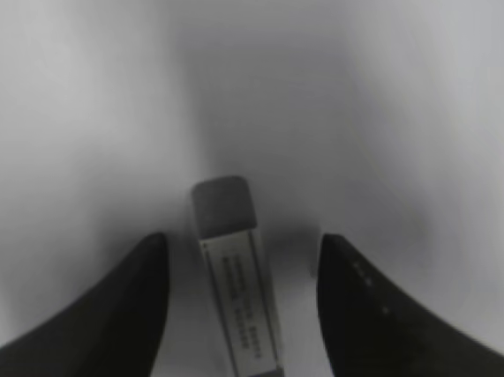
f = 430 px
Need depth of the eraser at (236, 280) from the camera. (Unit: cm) The eraser at (236, 280) sits about 11.8cm away.
